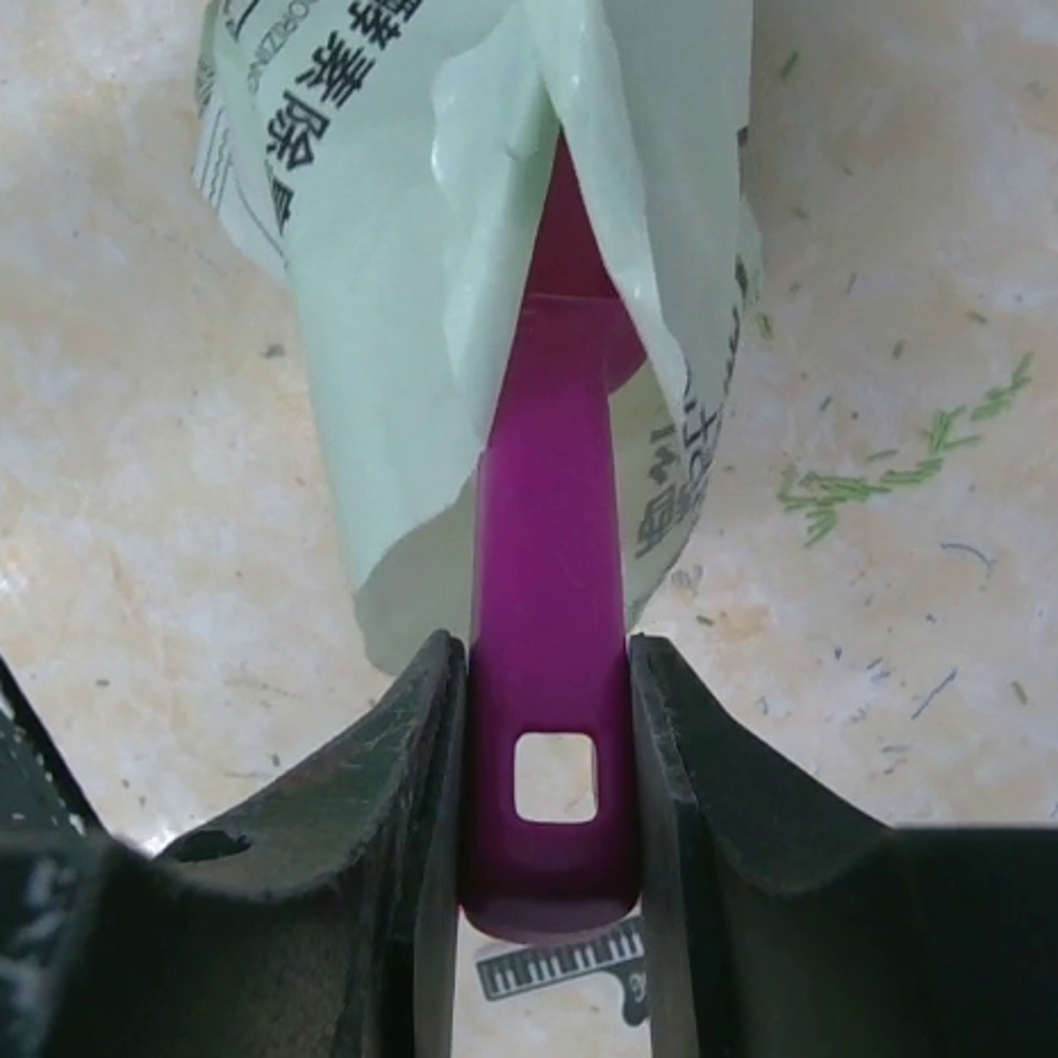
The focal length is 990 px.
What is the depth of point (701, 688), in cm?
12.0
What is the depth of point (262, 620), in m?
0.38
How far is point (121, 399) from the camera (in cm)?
36.8
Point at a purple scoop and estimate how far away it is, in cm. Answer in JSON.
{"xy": [551, 874], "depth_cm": 11.5}
